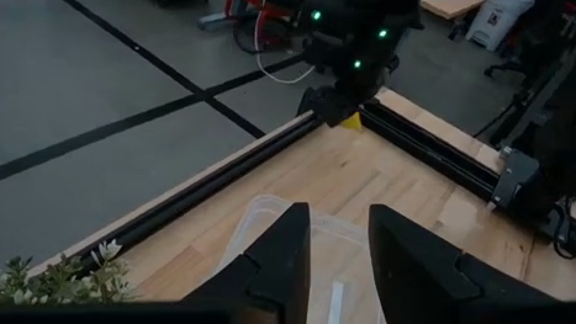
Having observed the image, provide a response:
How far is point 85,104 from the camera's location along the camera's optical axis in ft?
6.872

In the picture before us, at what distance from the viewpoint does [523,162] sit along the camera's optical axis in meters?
0.749

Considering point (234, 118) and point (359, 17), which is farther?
point (234, 118)

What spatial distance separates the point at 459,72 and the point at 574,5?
4.621ft

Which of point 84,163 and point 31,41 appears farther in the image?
point 31,41

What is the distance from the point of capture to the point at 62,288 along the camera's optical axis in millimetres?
188

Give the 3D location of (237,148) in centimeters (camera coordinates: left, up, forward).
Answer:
(26.4, 7.2, 212.1)

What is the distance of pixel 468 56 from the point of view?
4.042 meters

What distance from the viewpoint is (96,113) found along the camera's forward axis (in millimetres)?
2058

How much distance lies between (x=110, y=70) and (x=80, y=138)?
0.639 metres

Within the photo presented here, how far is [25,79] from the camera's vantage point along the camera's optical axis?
213.2 centimetres

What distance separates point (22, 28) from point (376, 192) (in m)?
2.703

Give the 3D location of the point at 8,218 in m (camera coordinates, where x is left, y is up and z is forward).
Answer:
(1.033, -0.209, 1.508)

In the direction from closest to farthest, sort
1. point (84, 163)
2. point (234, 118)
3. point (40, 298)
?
point (40, 298) < point (84, 163) < point (234, 118)

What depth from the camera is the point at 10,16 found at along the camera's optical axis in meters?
2.547

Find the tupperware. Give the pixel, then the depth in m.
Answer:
[259,214], 0.455 m

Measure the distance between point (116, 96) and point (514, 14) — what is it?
12.948 feet

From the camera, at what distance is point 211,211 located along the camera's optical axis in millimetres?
512
